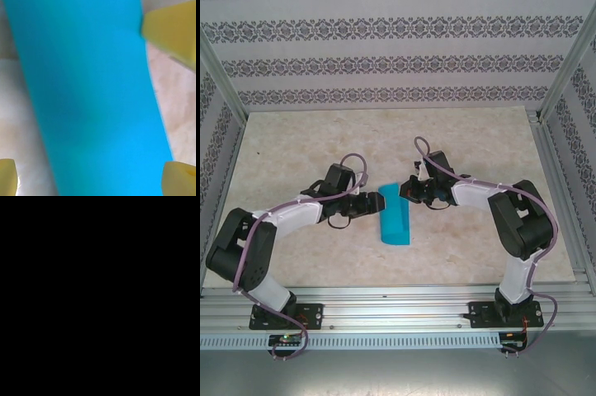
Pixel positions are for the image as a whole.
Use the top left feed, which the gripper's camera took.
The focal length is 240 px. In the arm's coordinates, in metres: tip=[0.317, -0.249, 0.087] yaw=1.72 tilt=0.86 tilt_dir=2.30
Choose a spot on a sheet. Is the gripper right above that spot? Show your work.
Sheet: at (86, 90)
Going straight down, the gripper lands at: (12, 139)
Gap right in the picture: about 0.020 m
Gap up in the picture: about 0.030 m
Picture right, in the arm's axes = (cos(yaw), sin(yaw)) = (cos(1.72), sin(1.72)) = (-0.149, 0.989)
Picture up, in the arm's axes = (-sin(yaw), cos(yaw)) = (-0.989, -0.149)
Move = gap right * picture right + gap up * picture up = 0.020 * (-0.149, 0.989) + 0.030 * (-0.989, -0.149) = (-0.033, 0.015) m
Goal = tip + move = (0.317, -0.249) + (-0.033, 0.015) = (0.284, -0.234) m
Length of the move = sqrt((-0.033)^2 + 0.015^2) = 0.036 m
Lined up (within 0.02 m)? 0.036 >= 0.02, so no
